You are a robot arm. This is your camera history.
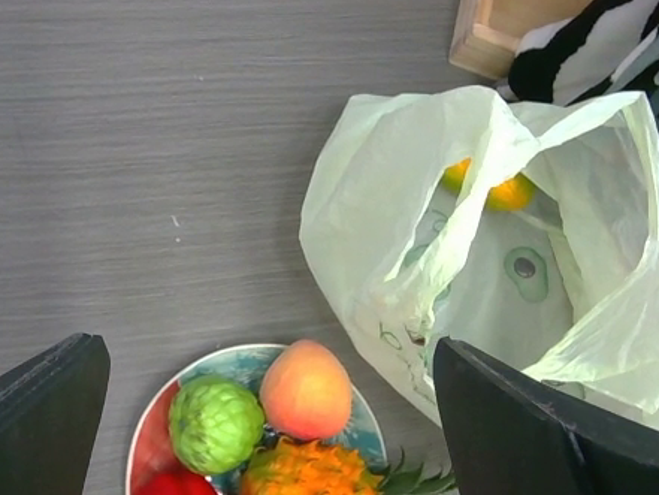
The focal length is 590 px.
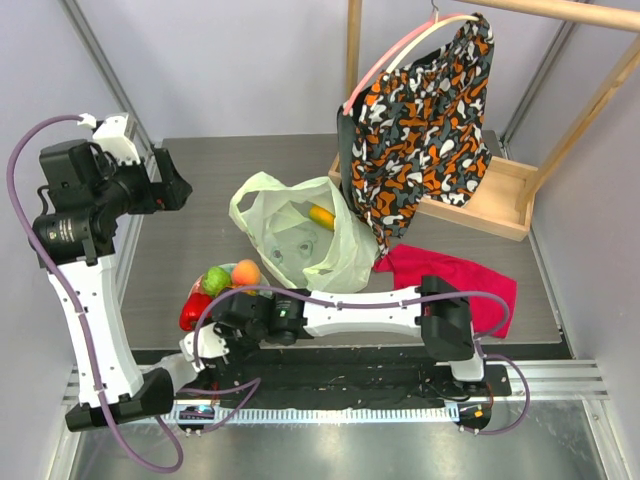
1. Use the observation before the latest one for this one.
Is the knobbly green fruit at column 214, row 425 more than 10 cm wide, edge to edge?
no
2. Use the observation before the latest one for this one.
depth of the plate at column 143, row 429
around 46.9 cm
